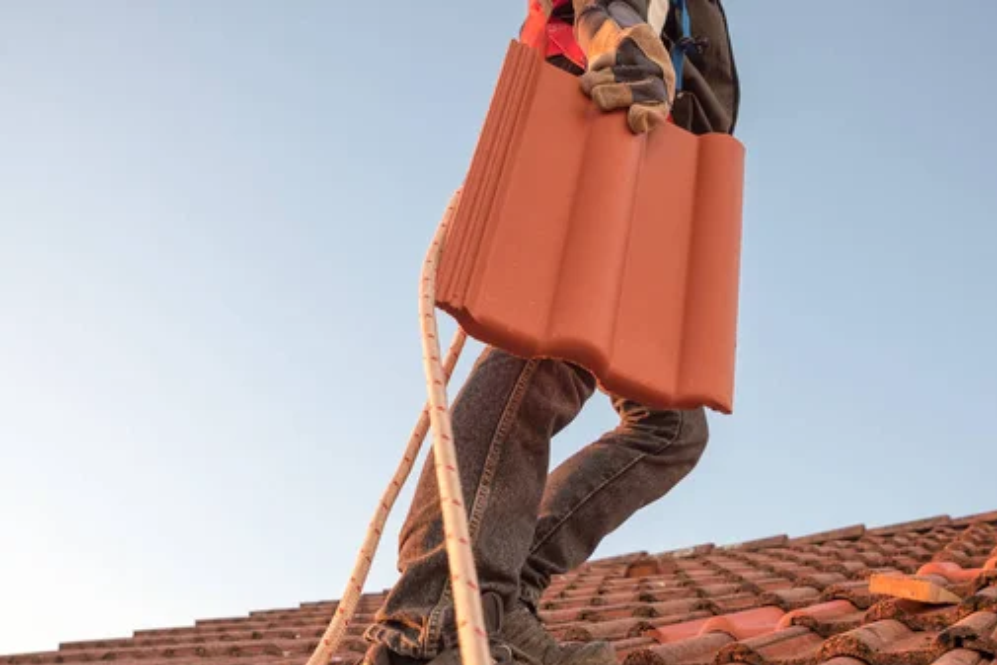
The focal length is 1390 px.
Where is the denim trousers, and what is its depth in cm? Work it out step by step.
Position in the image: (526, 494)
Opposite edges: (368, 636), (636, 403)
Apparent size = √((636 − 368)² + (636 − 403)²) = 355 px
Physical size ≈ 38.7 cm
Depth = focal length × physical size / apparent size = 1390 × 38.7 / 355 = 151.5 cm
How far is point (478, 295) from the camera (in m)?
1.369
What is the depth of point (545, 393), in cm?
152.2
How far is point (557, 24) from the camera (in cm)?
164.5
